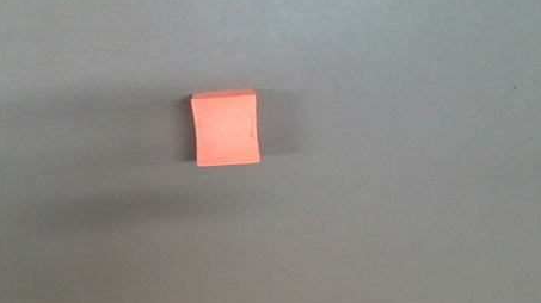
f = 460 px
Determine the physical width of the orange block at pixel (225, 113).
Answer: about 5.6 centimetres
